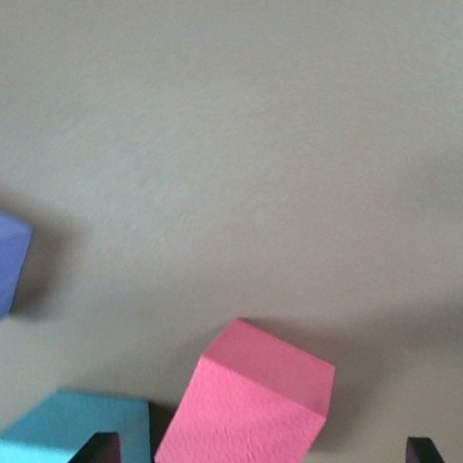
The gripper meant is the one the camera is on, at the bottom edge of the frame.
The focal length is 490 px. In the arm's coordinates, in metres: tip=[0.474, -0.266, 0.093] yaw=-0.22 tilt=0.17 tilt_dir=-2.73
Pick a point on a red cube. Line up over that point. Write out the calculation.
Red cube: pixel (247, 416)
Spot straight below the gripper: (283, 407)
Error right in the image ≈ -0.016 m
Error up in the image ≈ -0.005 m
Image right, in the arm's axes = (cos(yaw), sin(yaw)) = (cos(-0.22), sin(-0.22)) = (0.976, -0.218)
Image up, in the arm's axes = (-sin(yaw), cos(yaw)) = (0.218, 0.976)
Move = error right × image right + error up × image up = -0.016 × (0.976, -0.218) + (-0.005) × (0.218, 0.976) = (-0.017, -0.001) m
Target = tip + move = (0.474, -0.266) + (-0.017, -0.001) = (0.457, -0.267) m
Length of the move = √((-0.017)² + (-0.001)²) = 0.017 m
Lined up to begin with (within 0.02 m)? 0.017 < 0.02, so yes
